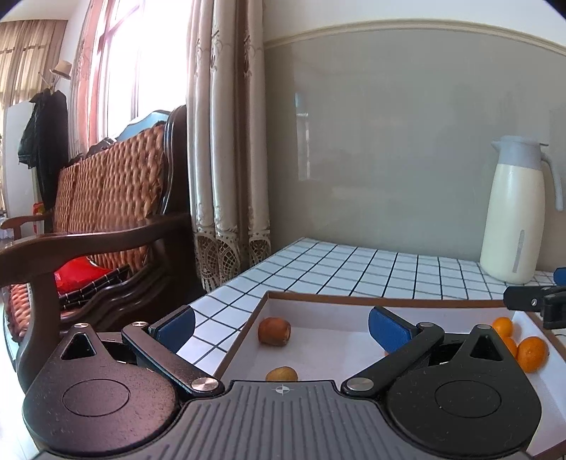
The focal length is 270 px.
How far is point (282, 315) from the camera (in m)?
0.293
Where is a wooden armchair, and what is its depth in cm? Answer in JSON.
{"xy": [120, 210], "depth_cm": 77.5}
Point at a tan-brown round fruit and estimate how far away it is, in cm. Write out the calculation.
Position in the image: (274, 331)
Edge pixels: (258, 329), (290, 333)
Apparent size = sqrt((290 - 258)^2 + (333 - 329)^2) = 32 px
Actual size: about 3.3 cm
Distance from the camera = focal length * actual size / apparent size = 270 * 3.3 / 32 = 27.8 cm
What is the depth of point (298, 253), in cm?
55.7
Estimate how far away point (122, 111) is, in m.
1.159
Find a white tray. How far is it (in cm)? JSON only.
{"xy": [331, 344], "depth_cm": 26.5}
